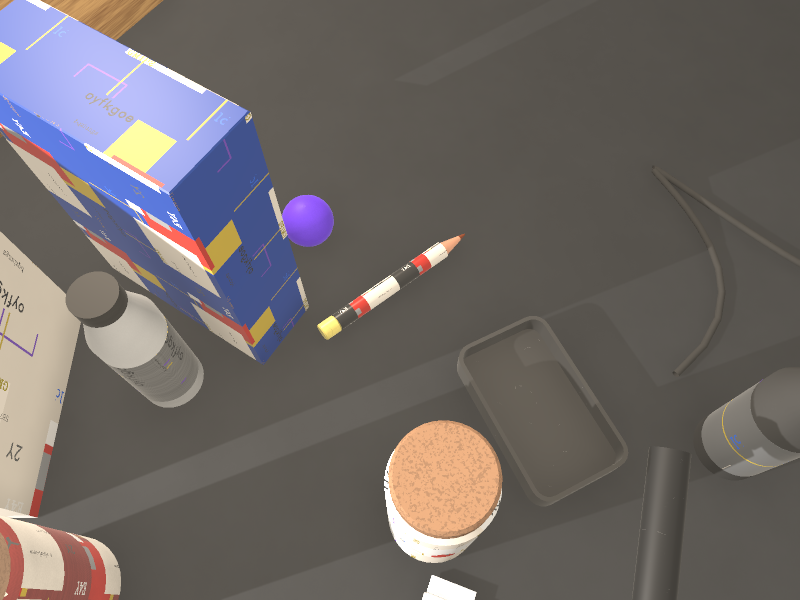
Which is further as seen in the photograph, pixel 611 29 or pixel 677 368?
pixel 611 29

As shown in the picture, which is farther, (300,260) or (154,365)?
(300,260)

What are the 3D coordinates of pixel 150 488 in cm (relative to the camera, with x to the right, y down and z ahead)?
(-17.8, 13.5, 46.0)

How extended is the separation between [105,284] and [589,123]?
44.9cm

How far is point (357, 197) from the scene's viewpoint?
1.869ft

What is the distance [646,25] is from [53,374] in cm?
64.0

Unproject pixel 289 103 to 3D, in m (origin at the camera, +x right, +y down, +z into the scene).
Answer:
(-0.106, -0.189, 0.618)

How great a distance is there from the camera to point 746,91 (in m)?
0.623

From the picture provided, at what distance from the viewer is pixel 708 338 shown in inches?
19.83

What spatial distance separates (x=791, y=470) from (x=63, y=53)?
53.9 cm

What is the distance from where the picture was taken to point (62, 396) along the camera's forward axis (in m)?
0.486

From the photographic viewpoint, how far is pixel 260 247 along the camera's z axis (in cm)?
39.9

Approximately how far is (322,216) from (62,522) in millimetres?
290

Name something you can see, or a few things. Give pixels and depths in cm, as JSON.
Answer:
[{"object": "marker", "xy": [386, 288], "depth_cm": 51.4}, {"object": "jar", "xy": [441, 490], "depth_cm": 31.6}]

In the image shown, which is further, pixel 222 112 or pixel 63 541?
pixel 63 541

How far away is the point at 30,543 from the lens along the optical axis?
0.333 meters

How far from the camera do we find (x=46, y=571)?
33.8 centimetres

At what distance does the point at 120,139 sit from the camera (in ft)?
1.020
